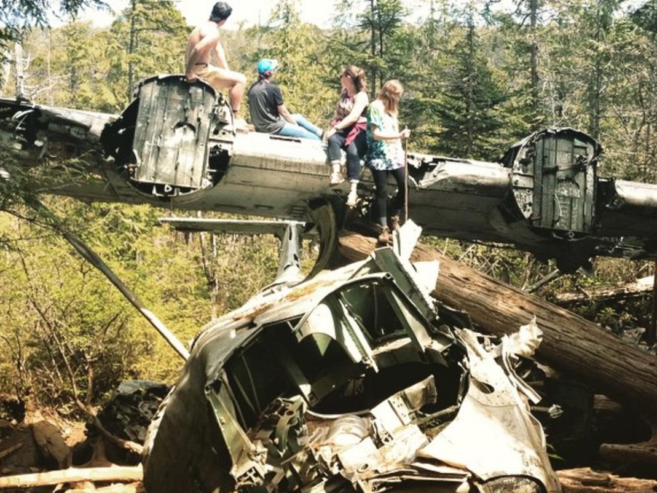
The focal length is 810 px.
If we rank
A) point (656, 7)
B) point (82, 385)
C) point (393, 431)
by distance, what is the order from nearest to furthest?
point (393, 431), point (82, 385), point (656, 7)

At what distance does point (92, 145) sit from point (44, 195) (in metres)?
4.94

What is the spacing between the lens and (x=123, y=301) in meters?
13.5

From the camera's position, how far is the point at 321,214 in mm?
10376

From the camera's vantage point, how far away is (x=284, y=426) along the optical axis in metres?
4.99

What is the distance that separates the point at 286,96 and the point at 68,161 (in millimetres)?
22697

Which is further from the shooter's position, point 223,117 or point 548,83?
point 548,83

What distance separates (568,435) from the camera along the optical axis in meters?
9.74

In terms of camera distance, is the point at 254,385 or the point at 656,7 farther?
the point at 656,7

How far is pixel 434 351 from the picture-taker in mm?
5684

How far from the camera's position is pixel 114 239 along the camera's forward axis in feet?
43.9

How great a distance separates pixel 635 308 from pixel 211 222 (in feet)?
30.0

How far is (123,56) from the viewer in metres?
30.0

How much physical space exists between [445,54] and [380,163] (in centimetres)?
2404

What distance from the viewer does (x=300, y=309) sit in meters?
5.40

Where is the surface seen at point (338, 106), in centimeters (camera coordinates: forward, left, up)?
(955, -12, 165)

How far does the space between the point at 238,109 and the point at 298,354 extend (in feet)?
13.6

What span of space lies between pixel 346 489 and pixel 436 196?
619 cm

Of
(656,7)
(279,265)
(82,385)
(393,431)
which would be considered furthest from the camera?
(656,7)

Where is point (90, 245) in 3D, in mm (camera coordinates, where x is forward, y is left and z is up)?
(12758, 3730, 15)

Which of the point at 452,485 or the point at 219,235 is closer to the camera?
the point at 452,485

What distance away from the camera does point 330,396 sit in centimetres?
723

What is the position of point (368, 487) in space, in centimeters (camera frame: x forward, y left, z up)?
(444, -22, -132)
